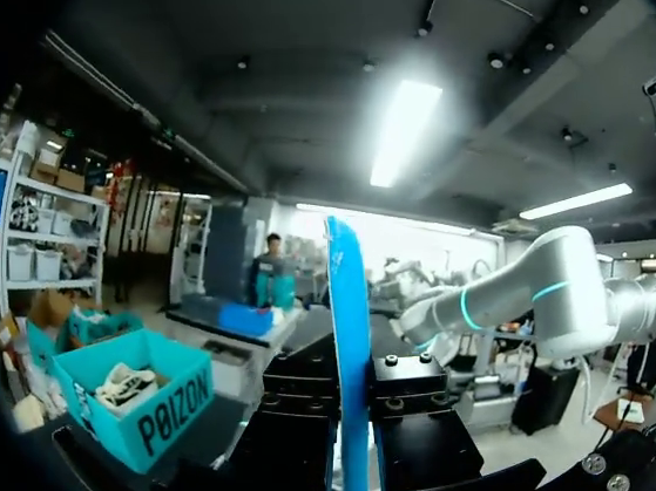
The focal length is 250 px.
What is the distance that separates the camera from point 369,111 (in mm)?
2658

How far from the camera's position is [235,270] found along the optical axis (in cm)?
175.5

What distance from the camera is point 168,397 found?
397 mm

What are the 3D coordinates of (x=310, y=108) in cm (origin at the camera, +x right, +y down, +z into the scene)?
(-26.0, -174.4, 282.0)

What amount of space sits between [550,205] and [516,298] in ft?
12.05

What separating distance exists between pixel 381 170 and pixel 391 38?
1.65 metres

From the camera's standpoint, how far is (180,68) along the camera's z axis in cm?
199.0

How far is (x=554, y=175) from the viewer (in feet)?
7.45

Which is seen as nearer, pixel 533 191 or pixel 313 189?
pixel 533 191

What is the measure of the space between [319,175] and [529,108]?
12.993 ft

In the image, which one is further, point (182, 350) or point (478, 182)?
point (478, 182)

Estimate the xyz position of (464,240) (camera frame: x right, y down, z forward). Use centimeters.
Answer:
(290.6, -10.2, 475.7)

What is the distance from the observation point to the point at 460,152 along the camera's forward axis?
253.7 centimetres

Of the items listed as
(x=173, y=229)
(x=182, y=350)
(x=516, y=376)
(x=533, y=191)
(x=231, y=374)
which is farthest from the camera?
(x=173, y=229)

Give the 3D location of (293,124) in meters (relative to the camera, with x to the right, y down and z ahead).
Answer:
(-0.523, -1.735, 3.266)

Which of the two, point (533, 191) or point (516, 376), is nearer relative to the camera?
point (516, 376)

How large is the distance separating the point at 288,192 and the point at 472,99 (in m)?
4.03

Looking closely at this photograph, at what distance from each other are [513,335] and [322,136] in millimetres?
3454

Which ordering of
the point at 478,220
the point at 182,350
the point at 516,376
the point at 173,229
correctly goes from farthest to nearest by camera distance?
the point at 478,220
the point at 173,229
the point at 516,376
the point at 182,350

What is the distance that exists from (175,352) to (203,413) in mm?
197

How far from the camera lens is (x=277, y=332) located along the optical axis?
150.8 cm

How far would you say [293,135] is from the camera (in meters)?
3.55

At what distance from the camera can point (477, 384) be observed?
1387 mm
